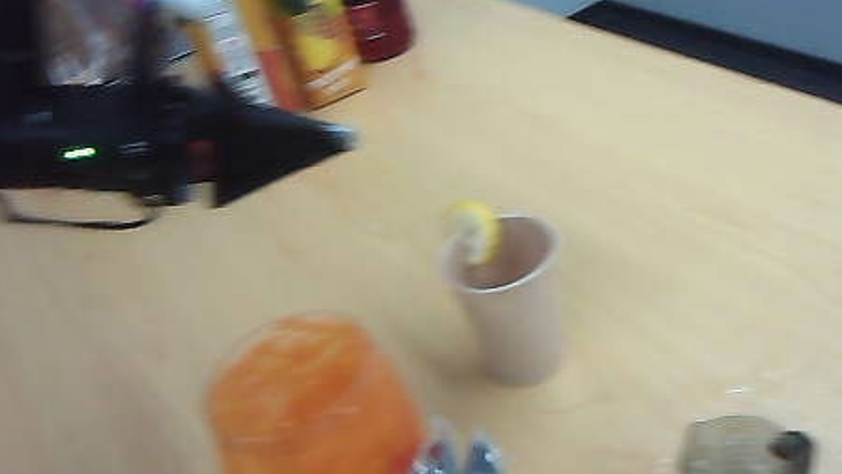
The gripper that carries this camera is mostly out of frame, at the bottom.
left or right from the jaws to the orange-over-red drink at column 313, row 418 ... left
depth of the paper cup at column 508, row 296 ... 510 millimeters
